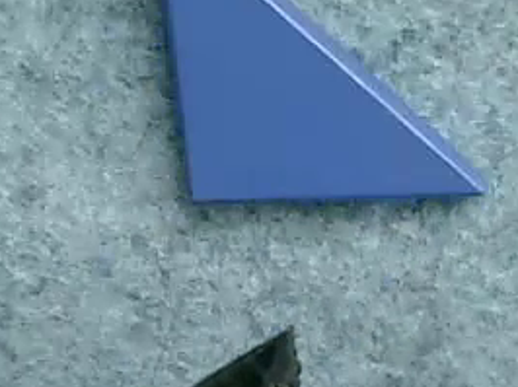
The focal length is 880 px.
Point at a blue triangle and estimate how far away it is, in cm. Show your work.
Pixel: (285, 121)
Opposite edges: (191, 191), (328, 38)
Size in the image = sqrt((328 - 191)^2 + (191 - 38)^2) = 205 px
Physical size ≈ 3.2 cm
Depth = focal length * physical size / size in the image = 880 * 3.2 / 205 = 13.7 cm
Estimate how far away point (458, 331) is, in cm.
15.1
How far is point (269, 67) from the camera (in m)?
0.13
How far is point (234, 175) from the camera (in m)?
0.14
